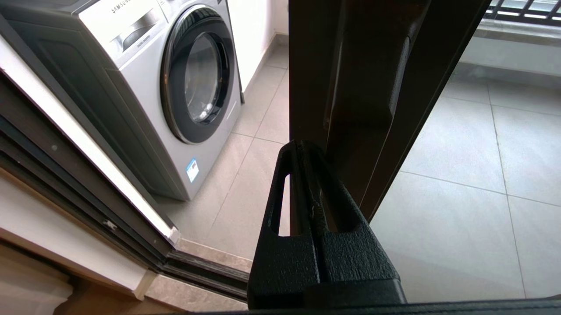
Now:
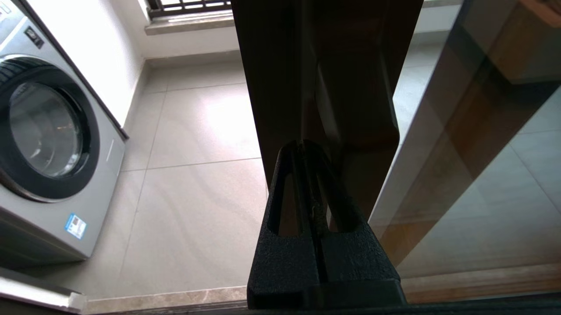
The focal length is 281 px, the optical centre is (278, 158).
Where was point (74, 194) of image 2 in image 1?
[201, 141]
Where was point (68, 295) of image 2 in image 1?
[171, 227]
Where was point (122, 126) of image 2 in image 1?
[243, 90]
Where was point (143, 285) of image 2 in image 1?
[229, 243]
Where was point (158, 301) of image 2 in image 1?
[240, 264]
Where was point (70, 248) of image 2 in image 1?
[182, 187]
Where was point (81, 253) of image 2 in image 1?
[187, 195]
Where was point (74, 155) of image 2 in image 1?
[209, 106]
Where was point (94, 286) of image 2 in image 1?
[188, 228]
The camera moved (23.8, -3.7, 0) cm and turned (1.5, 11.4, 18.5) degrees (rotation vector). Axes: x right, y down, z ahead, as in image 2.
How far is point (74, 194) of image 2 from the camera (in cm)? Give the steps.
Same point in image 1: (201, 141)
Lens distortion: small
Corrected for the turn = (201, 141) rotated by (-1.5, -11.4, -18.5) degrees = (137, 184)
Disparity in x = 137 - 74 = 63 px
Pixels from centre = 137 - 278 = -141 px
Depth = (focal length * move right - pixels from centre * move ahead) / disparity = (281 * 23.8 - (-141) * 0) / 63 = (6687.8 - 0) / 63 = 6687.8 / 63 = 106.2 cm
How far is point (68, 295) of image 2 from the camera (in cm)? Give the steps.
Same point in image 1: (171, 227)
Lens distortion: small
Corrected for the turn = (171, 227) rotated by (-1.5, -11.4, -18.5) degrees = (134, 285)
Disparity in x = 134 - 68 = 66 px
Pixels from centre = 134 - 278 = -144 px
Depth = (focal length * move right - pixels from centre * move ahead) / disparity = (281 * 23.8 - (-144) * 0) / 66 = (6687.8 - 0) / 66 = 6687.8 / 66 = 101.3 cm
